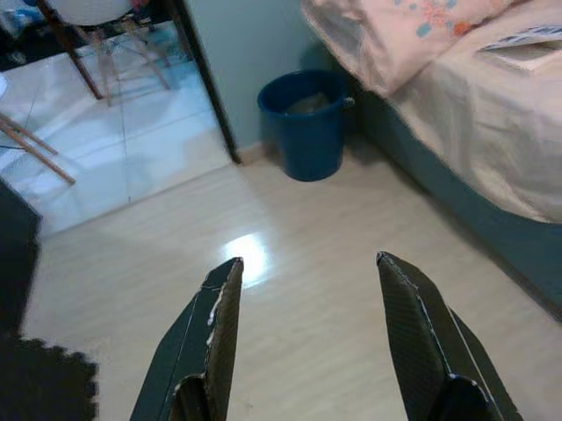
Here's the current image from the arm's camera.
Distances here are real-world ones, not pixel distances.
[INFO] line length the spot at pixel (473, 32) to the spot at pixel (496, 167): 34.3 cm
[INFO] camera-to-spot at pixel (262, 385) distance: 81.8 cm
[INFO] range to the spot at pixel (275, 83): 119.1 cm
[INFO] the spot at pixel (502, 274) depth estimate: 88.1 cm
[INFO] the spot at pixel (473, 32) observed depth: 82.2 cm
